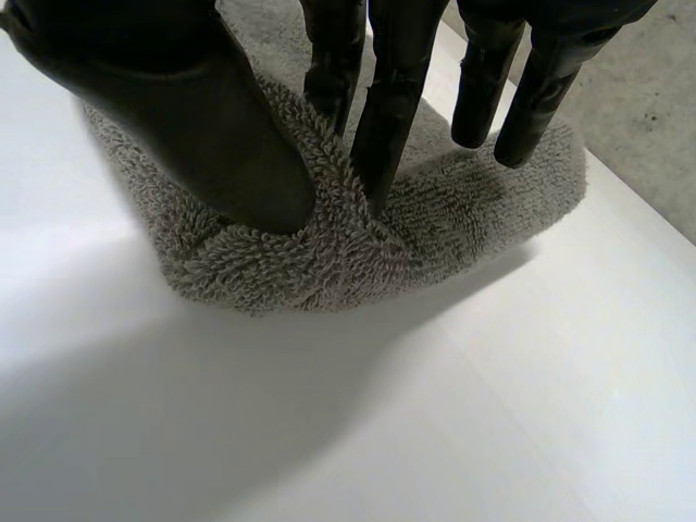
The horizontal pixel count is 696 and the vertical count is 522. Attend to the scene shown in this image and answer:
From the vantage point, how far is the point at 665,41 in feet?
1.686

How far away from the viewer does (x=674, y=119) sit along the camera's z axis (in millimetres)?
522

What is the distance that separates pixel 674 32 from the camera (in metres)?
0.507

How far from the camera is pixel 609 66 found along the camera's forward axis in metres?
0.555

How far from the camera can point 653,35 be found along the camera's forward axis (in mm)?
521

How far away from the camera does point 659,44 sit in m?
0.517

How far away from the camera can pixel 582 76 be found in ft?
1.894
